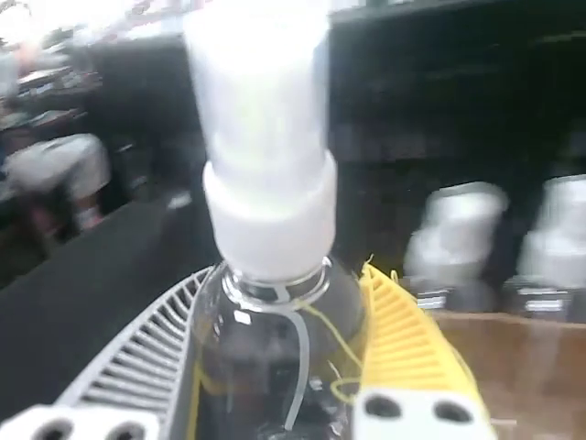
* **range to the held bottle at (265,368):** 9.4cm.
* **the point at (536,335) camera range:** 30.7cm.
* **the point at (129,344) depth from viewpoint:** 9.2cm.
